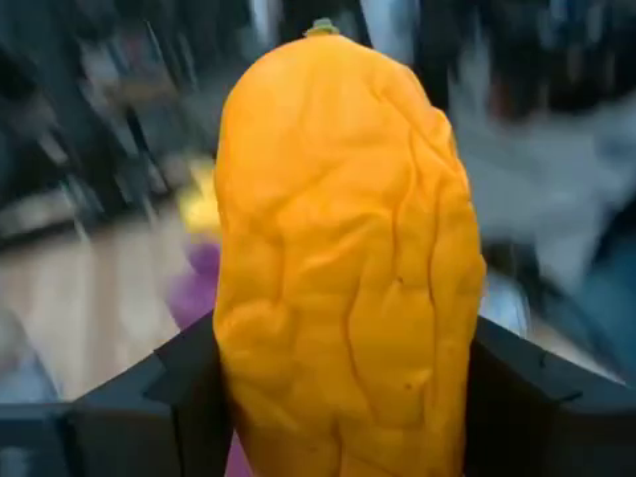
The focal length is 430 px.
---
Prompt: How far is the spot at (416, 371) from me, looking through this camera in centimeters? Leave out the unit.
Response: 7.0

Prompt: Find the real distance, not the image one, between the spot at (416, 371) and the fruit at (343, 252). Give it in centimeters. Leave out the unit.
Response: 2.3

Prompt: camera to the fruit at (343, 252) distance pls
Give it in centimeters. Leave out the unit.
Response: 6.9

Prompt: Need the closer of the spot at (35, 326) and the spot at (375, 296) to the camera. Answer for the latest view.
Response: spot at (375, 296)

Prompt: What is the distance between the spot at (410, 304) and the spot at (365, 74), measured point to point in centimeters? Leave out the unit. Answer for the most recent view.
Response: 4.1

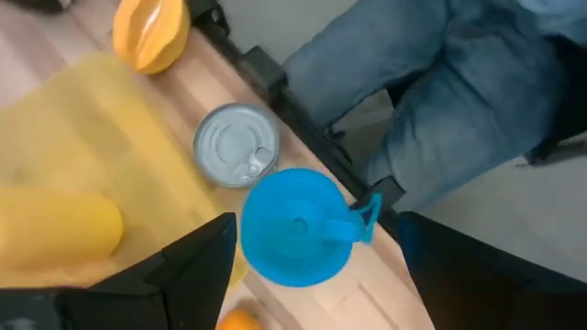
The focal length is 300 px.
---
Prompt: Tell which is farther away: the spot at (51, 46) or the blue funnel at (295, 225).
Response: spot at (51, 46)

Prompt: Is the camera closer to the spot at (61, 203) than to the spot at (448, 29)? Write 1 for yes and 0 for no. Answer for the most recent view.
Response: 1

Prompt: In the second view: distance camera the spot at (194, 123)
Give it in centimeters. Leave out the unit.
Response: 33.3

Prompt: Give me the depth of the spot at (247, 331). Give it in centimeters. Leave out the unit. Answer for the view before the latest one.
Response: 7.2

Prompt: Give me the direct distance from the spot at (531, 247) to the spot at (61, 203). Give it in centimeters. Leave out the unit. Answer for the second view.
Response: 120.8

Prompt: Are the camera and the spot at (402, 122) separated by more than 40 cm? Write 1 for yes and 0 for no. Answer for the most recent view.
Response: 1

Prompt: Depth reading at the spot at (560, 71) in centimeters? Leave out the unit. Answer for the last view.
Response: 47.7

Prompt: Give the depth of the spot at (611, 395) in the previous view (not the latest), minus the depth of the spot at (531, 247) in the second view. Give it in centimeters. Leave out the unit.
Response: -88.4

